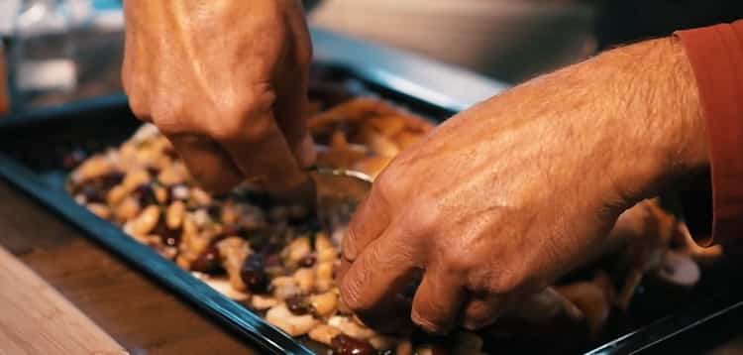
Input: Estimate how far from the lens the chopped nut near (290, 320) is. (in cm) Use a full sentence.
Output: From where the picture was taken, the chopped nut near (290, 320) is about 65.9 centimetres away.
